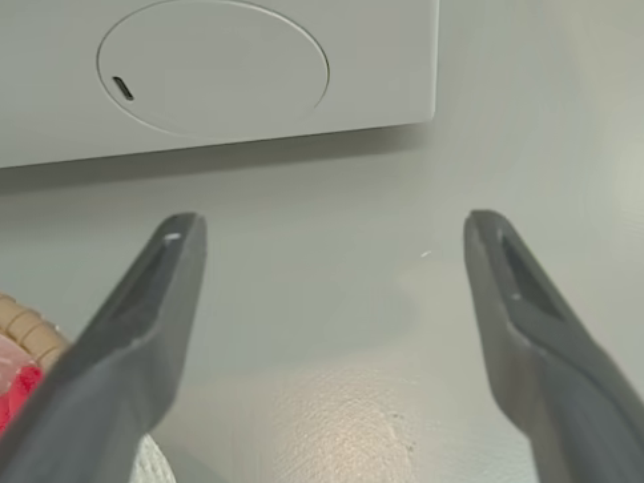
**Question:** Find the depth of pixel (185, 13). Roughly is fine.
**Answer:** ~0.31 m

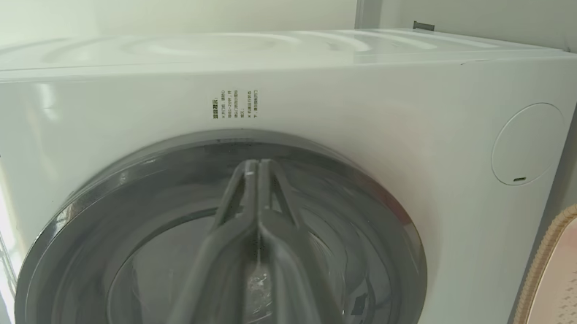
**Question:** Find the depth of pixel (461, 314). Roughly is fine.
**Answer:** ~0.58 m

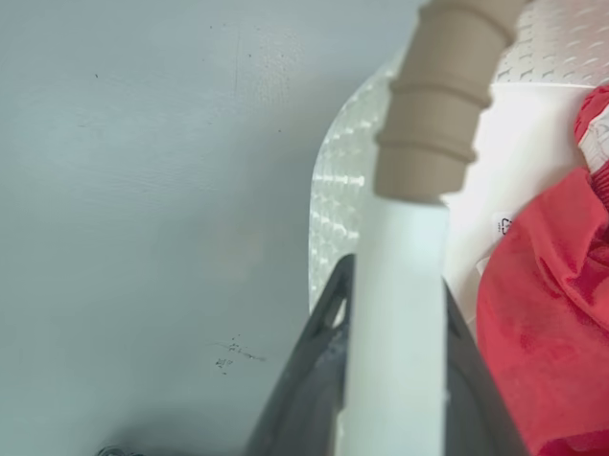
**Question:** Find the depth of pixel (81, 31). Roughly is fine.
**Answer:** ~0.35 m

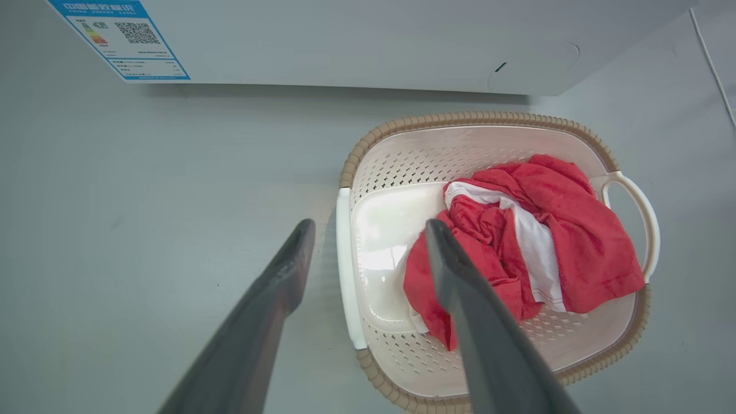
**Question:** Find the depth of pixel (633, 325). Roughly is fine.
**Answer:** ~0.25 m

